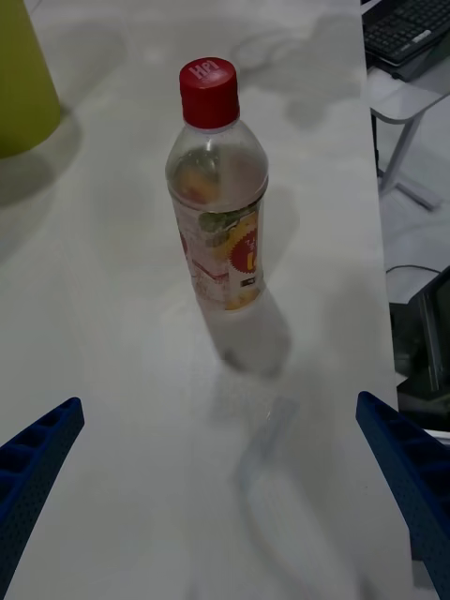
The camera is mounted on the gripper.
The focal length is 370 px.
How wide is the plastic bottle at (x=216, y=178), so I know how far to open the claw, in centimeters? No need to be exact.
approx. 6 centimeters

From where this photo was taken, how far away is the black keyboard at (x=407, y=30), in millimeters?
approx. 833 millimeters

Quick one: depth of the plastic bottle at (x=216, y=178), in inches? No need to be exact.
approx. 9 inches

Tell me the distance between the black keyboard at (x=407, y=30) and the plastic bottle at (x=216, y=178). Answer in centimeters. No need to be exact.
approx. 93 centimeters

